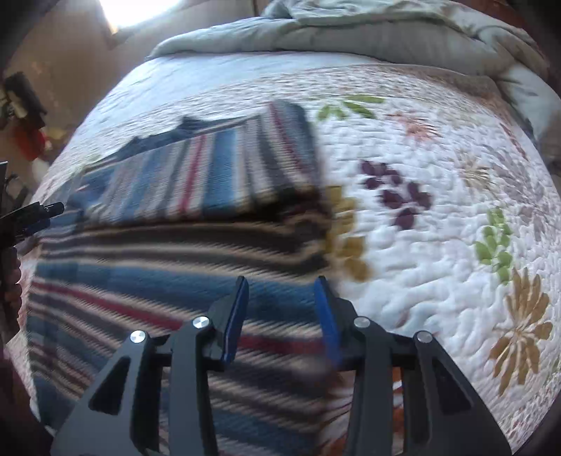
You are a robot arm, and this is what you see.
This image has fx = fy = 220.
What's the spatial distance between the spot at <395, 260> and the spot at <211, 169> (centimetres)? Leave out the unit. 19.8
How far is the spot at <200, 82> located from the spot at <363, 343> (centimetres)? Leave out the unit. 62.6
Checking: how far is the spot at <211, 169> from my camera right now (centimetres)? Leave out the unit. 21.5
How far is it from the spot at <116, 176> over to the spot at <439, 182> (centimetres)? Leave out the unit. 44.4
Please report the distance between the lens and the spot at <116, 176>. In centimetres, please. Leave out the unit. 26.1
